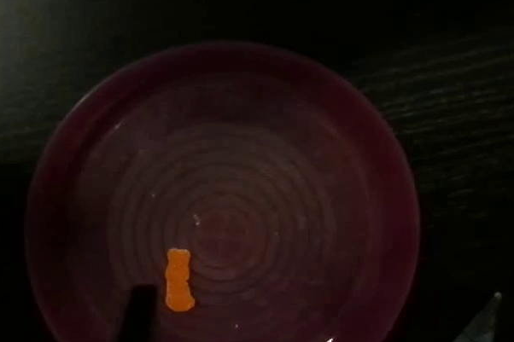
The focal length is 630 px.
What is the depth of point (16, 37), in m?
0.288
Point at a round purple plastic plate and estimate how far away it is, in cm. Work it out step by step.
Position in the image: (384, 217)
Endpoints: (47, 143), (407, 299)
Span in the image = √((407 − 47)² + (299 − 143)²) = 392 px
Actual span ≈ 18.3 cm
Depth = focal length × actual span ÷ span in the image = 630 × 18.3 ÷ 392 = 29.4 cm
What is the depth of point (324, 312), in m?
0.320
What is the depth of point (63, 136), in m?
0.285
